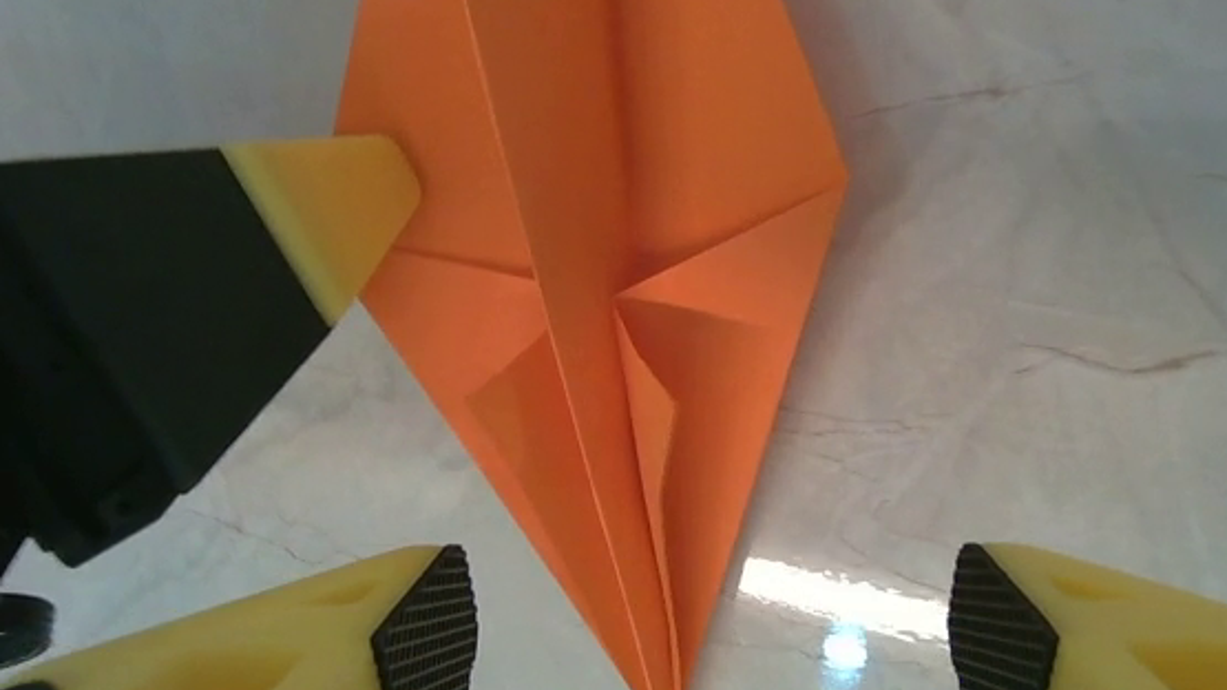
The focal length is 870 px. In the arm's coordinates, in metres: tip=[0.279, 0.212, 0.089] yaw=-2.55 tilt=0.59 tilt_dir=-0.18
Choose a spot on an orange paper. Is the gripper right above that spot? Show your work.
Orange paper: at (578, 58)
Going straight down, the gripper lands at: (892, 423)
Error right in the image ≈ -0.053 m
Error up in the image ≈ 0.070 m
Image right, in the arm's axes = (cos(yaw), sin(yaw)) = (cos(-2.55), sin(-2.55)) = (-0.830, -0.558)
Image up, in the arm's axes = (-sin(yaw), cos(yaw)) = (0.558, -0.830)
Move = error right × image right + error up × image up = -0.053 × (-0.830, -0.558) + 0.070 × (0.558, -0.830) = (0.083, -0.029) m
Target = tip + move = (0.279, 0.212) + (0.083, -0.029) = (0.362, 0.183) m
Length of the move = √(0.083² + (-0.029)²) = 0.088 m
Lined up (within 0.02 m)? 0.088 ≥ 0.02, so no
